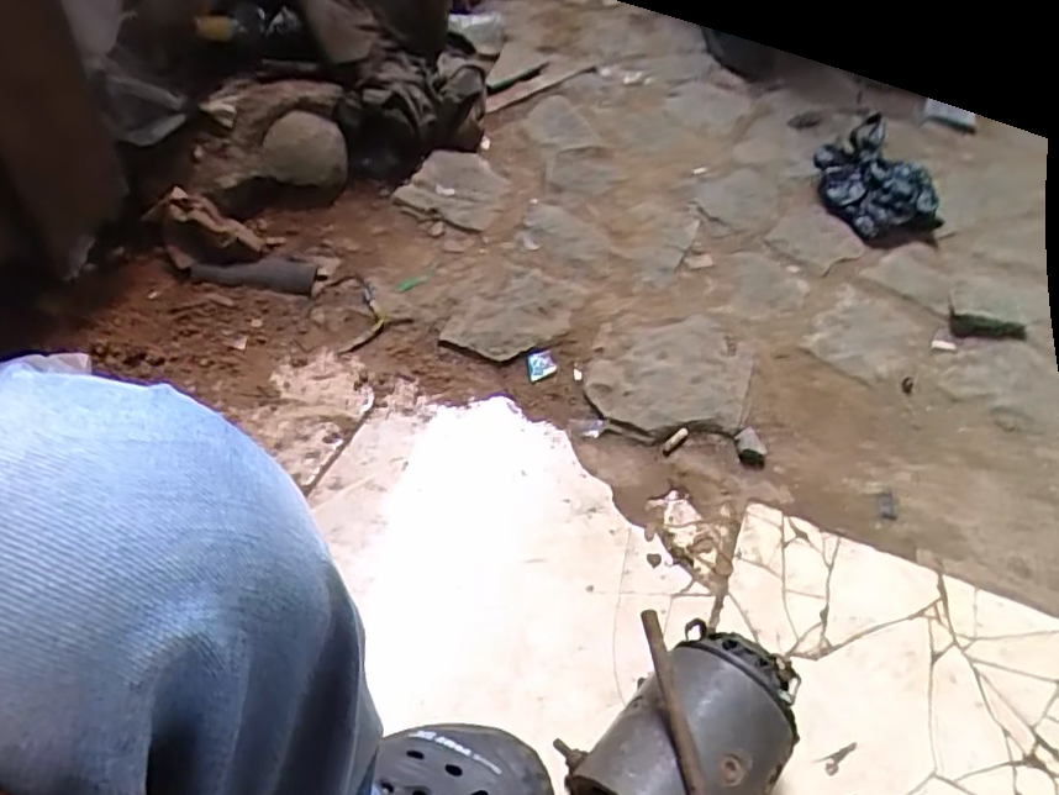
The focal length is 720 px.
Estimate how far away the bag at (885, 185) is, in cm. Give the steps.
Endpoints: (861, 121), (931, 231)
Real size ≈ 17.7 cm
Size in the image = √((931 − 861)² + (231 − 121)²) = 130 px
Distance from the camera = focal length × real size ÷ size in the image = 720 × 17.7 ÷ 130 = 98.0 cm
